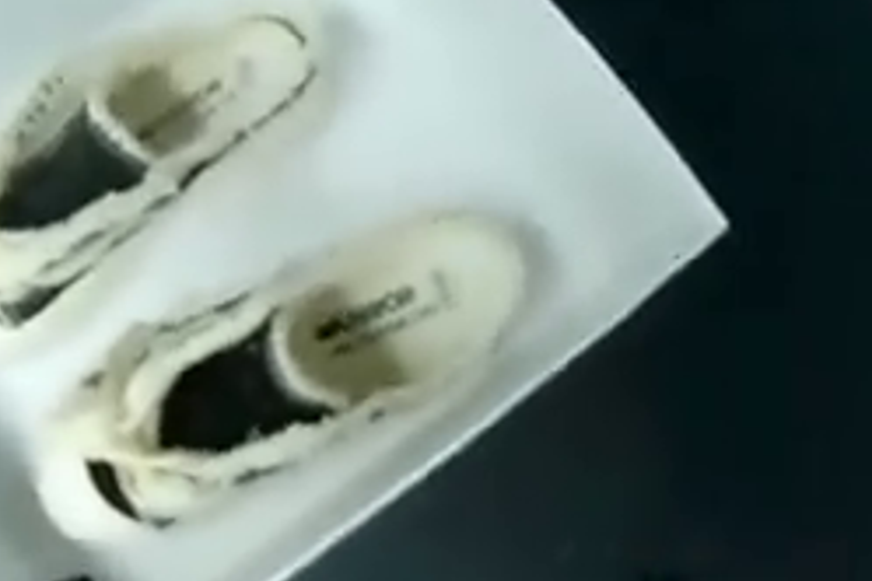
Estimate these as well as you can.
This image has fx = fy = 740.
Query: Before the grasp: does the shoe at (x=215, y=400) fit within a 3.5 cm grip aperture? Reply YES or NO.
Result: NO
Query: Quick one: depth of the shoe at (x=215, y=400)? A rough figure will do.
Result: about 12 in
